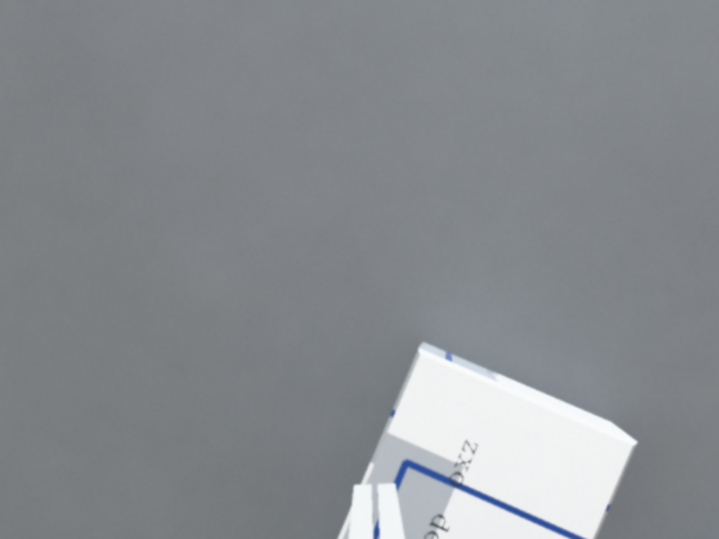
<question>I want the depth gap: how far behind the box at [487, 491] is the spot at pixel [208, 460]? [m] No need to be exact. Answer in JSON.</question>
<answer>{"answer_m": 0.03}</answer>
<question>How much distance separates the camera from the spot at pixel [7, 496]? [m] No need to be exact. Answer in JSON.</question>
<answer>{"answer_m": 0.19}</answer>
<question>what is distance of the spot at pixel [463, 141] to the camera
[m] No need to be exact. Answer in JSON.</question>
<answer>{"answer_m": 0.18}</answer>
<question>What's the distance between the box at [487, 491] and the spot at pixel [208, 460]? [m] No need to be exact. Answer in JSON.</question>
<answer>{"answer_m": 0.07}</answer>
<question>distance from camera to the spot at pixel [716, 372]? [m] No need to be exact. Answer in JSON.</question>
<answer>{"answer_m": 0.17}</answer>
